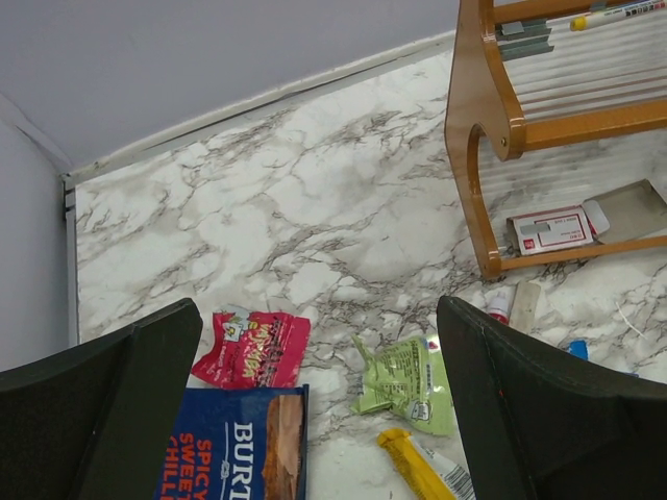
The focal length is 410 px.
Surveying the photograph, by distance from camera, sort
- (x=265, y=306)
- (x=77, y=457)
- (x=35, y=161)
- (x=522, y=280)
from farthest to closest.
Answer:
1. (x=35, y=161)
2. (x=265, y=306)
3. (x=522, y=280)
4. (x=77, y=457)

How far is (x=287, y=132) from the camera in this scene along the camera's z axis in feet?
1.721

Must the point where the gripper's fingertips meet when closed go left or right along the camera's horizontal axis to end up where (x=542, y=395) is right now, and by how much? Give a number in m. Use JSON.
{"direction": "right", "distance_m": 0.046}

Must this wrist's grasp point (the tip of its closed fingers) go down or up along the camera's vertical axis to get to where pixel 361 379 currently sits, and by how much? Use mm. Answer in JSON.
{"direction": "down", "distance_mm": 96}

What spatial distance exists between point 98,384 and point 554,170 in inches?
18.71

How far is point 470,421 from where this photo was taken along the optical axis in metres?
0.115

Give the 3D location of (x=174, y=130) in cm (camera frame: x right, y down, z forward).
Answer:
(-22.4, -17.2, 55.9)

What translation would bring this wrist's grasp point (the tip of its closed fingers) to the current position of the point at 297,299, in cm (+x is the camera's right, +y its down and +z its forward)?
(-3.4, 2.7, 27.8)

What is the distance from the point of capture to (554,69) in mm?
317

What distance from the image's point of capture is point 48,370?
81 mm

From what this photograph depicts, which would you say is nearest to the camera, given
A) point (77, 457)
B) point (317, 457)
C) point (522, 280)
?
point (77, 457)

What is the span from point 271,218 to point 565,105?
0.308 m

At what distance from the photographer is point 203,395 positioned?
1.221 feet

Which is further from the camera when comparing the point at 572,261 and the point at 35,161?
the point at 35,161

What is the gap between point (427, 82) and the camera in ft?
1.718

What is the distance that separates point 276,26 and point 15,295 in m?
0.421

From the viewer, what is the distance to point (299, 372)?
1.298 feet

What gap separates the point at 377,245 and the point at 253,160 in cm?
19.8

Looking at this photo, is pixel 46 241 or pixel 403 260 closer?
pixel 403 260

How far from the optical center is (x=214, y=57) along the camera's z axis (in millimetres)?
502

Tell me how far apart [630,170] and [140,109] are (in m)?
0.587

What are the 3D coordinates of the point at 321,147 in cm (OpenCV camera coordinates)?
(-2.0, -13.4, 50.6)

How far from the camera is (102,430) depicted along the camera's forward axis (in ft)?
0.284

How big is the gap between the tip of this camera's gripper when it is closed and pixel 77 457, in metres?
0.085

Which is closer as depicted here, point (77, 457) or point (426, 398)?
point (77, 457)

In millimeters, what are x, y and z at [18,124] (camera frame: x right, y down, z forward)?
(-392, -161, 496)

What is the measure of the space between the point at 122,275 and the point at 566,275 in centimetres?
48.0
